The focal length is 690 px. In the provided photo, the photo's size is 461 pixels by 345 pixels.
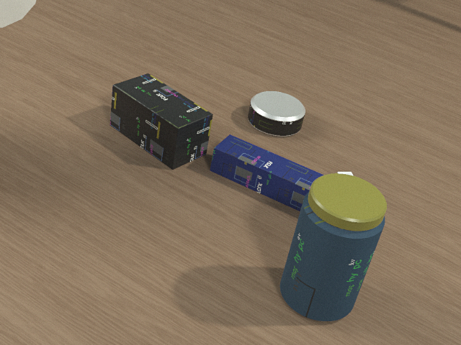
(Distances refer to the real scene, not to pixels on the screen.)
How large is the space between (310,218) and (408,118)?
532 mm

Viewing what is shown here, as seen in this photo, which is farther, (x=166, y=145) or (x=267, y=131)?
(x=267, y=131)

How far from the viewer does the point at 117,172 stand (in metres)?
0.908

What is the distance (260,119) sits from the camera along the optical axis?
103.1 centimetres

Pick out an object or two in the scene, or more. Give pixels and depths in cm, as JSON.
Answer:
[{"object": "can", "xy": [276, 113], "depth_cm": 102.7}]

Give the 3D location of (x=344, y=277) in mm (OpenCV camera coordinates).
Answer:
(116, 108, 706)

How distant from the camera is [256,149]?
0.932 metres

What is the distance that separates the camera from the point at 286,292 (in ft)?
2.469

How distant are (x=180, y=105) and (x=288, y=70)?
0.348 metres

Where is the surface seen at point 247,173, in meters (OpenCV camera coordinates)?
(0.022, 0.001, 0.913)

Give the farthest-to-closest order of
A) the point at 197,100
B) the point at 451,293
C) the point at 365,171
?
the point at 197,100, the point at 365,171, the point at 451,293

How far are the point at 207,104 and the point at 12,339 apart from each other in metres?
0.528

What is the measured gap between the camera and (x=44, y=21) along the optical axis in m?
1.233

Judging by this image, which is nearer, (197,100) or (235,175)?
(235,175)

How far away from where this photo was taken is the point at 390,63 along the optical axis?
1.322 m

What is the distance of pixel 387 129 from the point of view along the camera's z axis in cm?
111.5

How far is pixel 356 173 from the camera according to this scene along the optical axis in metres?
0.996

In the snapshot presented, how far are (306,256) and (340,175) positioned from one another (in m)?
0.092
